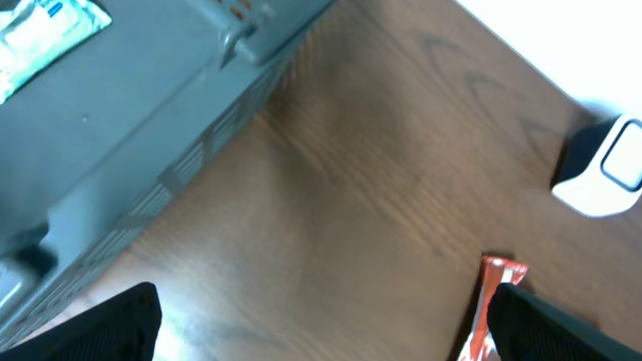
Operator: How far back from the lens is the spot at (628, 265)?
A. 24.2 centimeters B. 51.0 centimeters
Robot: B
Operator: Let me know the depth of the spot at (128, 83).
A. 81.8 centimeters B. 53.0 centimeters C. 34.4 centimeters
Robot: C
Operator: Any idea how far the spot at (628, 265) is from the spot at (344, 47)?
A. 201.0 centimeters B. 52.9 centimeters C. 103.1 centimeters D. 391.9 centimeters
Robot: B
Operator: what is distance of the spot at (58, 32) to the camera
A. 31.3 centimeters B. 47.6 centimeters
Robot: A
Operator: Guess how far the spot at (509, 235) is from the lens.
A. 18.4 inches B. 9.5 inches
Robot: A
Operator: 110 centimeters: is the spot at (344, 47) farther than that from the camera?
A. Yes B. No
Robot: B
